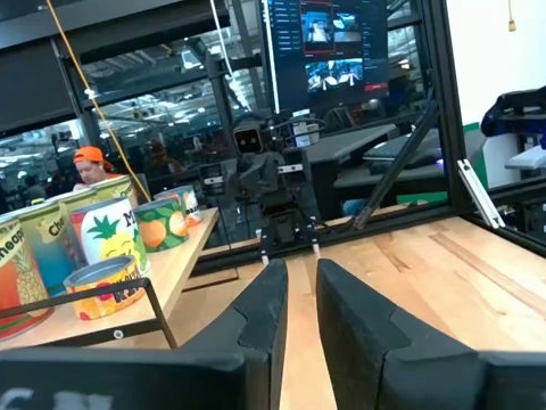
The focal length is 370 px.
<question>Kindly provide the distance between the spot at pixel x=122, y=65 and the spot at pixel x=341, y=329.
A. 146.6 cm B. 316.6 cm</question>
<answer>B</answer>
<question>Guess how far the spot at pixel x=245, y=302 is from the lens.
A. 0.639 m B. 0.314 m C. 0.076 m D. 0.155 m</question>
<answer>C</answer>
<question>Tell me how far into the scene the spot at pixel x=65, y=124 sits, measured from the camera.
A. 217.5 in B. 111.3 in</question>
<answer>B</answer>
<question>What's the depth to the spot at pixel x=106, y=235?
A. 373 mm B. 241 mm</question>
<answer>A</answer>
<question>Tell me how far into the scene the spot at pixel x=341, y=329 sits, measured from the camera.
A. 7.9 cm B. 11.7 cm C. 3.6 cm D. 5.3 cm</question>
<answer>A</answer>
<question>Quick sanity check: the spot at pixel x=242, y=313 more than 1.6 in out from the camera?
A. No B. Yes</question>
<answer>B</answer>
